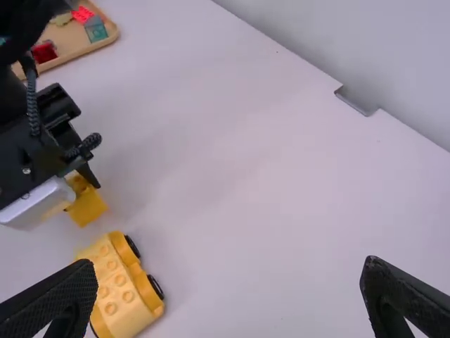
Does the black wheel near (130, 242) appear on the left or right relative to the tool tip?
Should be left.

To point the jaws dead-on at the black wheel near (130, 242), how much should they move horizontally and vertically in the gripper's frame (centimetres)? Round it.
Go 10 centimetres to the left and 11 centimetres down.

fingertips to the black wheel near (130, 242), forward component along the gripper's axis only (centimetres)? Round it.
Approx. 15 centimetres.

